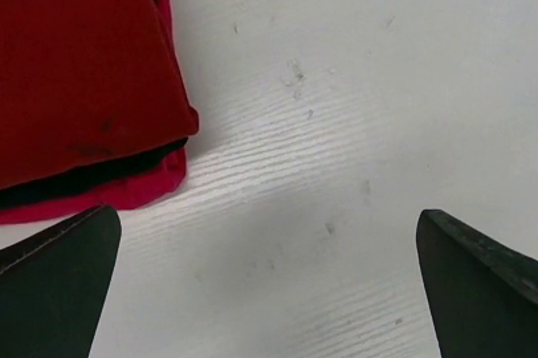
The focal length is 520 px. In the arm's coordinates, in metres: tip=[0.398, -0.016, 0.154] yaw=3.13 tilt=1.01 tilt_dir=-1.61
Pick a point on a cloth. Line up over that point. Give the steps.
Cloth: at (4, 64)
Going straight down, the gripper lands at: (266, 221)
Error right in the image: about -0.103 m
Error up in the image: about 0.060 m
Image right, in the arm's axes = (cos(yaw), sin(yaw)) = (cos(3.13), sin(3.13)) = (-1.000, 0.012)
Image up, in the arm's axes = (-sin(yaw), cos(yaw)) = (-0.012, -1.000)
Move = error right * image right + error up * image up = -0.103 * (-1.000, 0.012) + 0.060 * (-0.012, -1.000) = (0.102, -0.061) m
Target = tip + move = (0.398, -0.016) + (0.102, -0.061) = (0.500, -0.077) m
Distance to move = sqrt(0.102^2 + (-0.061)^2) = 0.119 m
Already lined up (within 0.02 m)? 0.119 >= 0.02, so no
